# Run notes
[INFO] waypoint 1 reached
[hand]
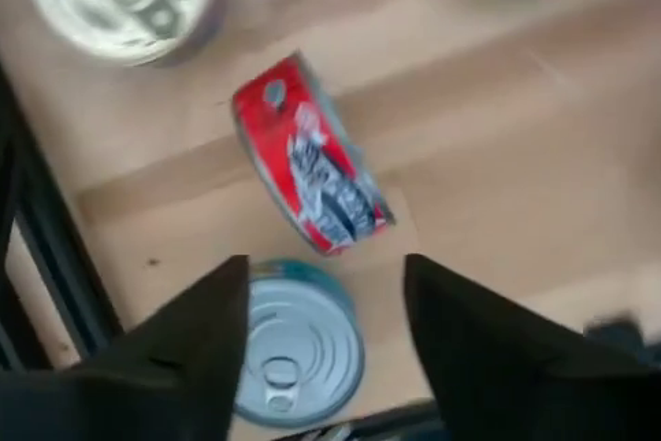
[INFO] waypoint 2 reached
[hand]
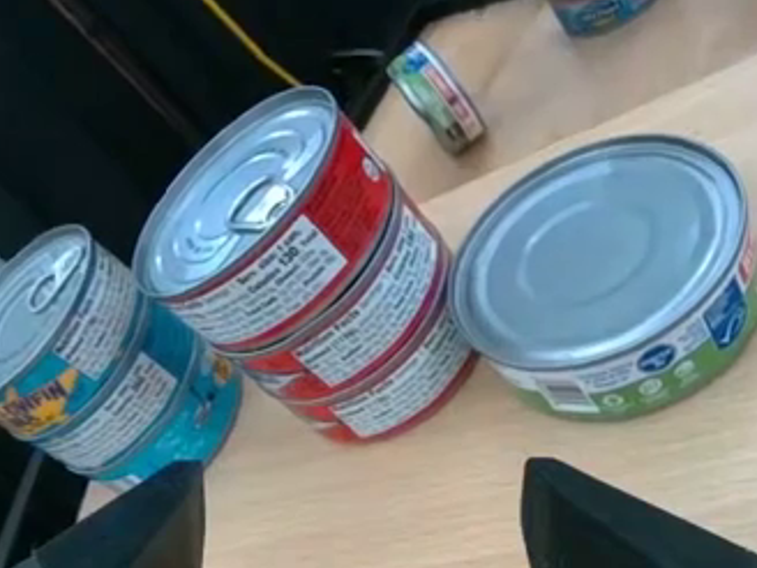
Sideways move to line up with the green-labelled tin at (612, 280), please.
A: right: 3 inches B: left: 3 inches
A
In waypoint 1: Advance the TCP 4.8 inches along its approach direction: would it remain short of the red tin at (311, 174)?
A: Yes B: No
B
